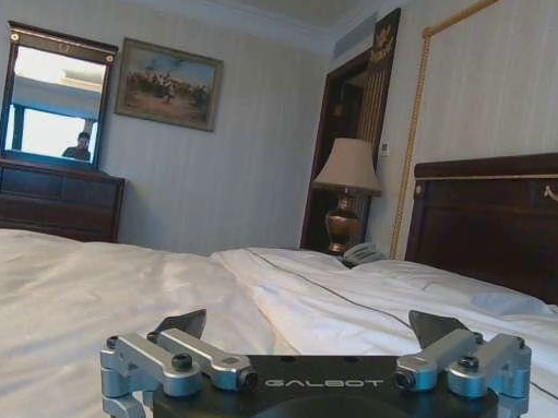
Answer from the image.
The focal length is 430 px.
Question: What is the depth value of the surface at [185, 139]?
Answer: about 361.8 cm

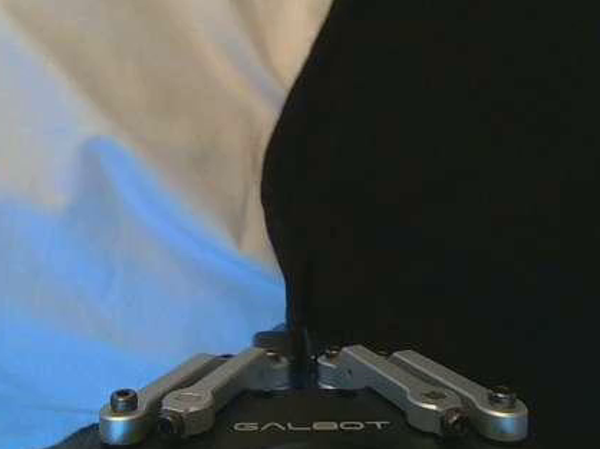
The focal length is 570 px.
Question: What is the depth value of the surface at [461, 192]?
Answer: about 31.5 cm

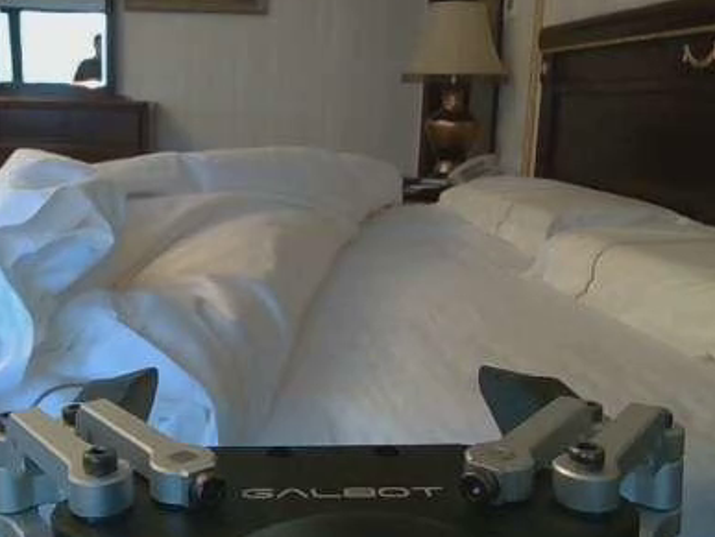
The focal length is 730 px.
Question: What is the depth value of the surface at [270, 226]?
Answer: about 111.2 cm

